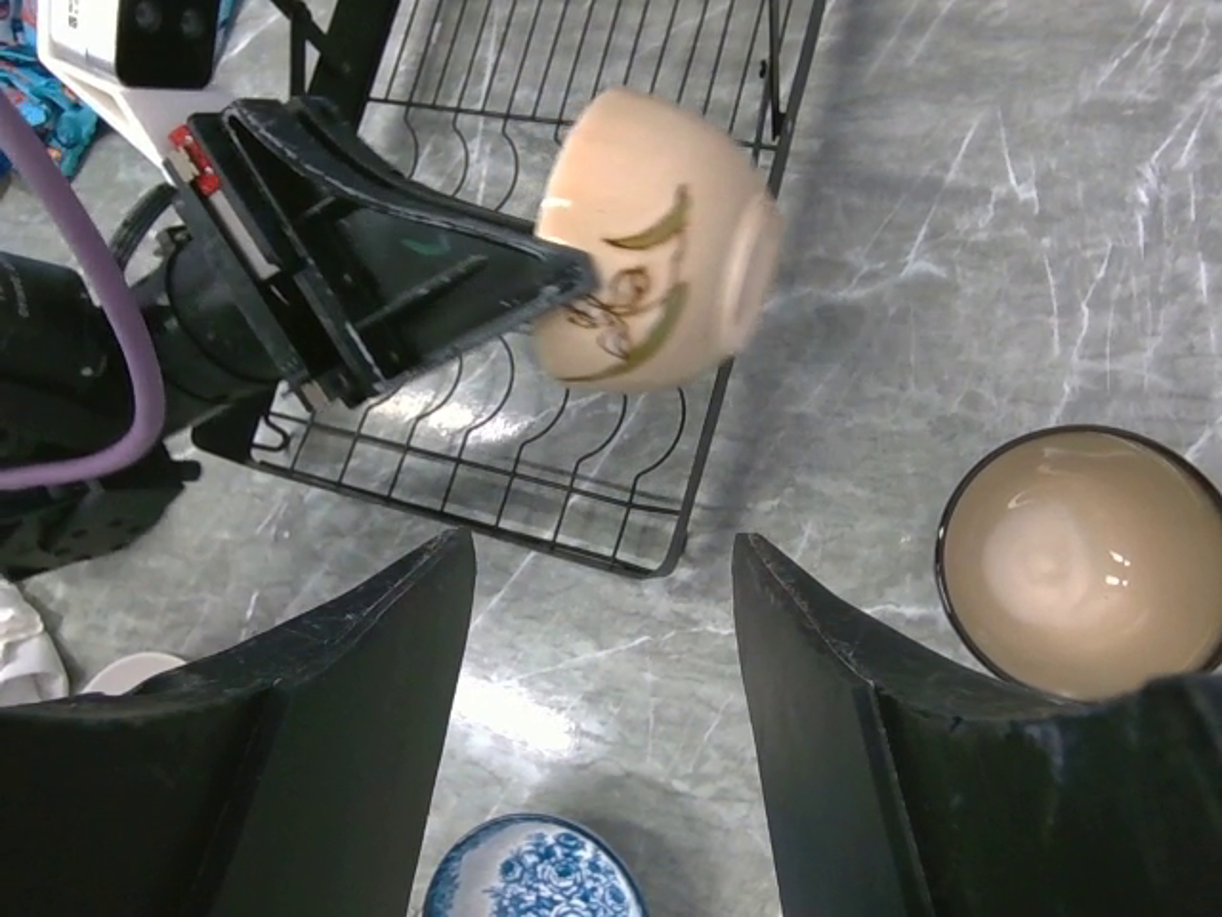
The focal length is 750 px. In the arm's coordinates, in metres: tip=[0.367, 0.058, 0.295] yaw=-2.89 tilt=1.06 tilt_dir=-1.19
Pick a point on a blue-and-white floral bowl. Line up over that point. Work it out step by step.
Blue-and-white floral bowl: pixel (524, 864)
Spot straight below the gripper: (736, 574)
Offset right in the image ~ -0.117 m
Offset up in the image ~ -0.158 m
Image right, in the arm's axes = (cos(yaw), sin(yaw)) = (cos(-2.89), sin(-2.89)) = (-0.969, -0.249)
Image up, in the arm's axes = (-sin(yaw), cos(yaw)) = (0.249, -0.969)
Move = offset right * image right + offset up * image up = -0.117 * (-0.969, -0.249) + (-0.158) * (0.249, -0.969) = (0.074, 0.182) m
Target = tip + move = (0.367, 0.058) + (0.074, 0.182) = (0.441, 0.240) m
Length of the move = sqrt(0.074**2 + 0.182**2) = 0.196 m
Lined up already (within 0.02 m)? 0.196 >= 0.02, so no
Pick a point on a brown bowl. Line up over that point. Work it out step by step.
Brown bowl: pixel (1079, 535)
Spot straight below the gripper: (736, 574)
Offset right in the image ~ 0.172 m
Offset up in the image ~ 0.019 m
Image right, in the arm's axes = (cos(yaw), sin(yaw)) = (cos(-2.89), sin(-2.89)) = (-0.969, -0.249)
Image up, in the arm's axes = (-sin(yaw), cos(yaw)) = (0.249, -0.969)
Move = offset right * image right + offset up * image up = 0.172 * (-0.969, -0.249) + 0.019 * (0.249, -0.969) = (-0.162, -0.061) m
Target = tip + move = (0.367, 0.058) + (-0.162, -0.061) = (0.205, -0.003) m
Length of the move = sqrt((-0.162)**2 + (-0.061)**2) = 0.173 m
Lined up already (within 0.02 m)? 0.173 >= 0.02, so no
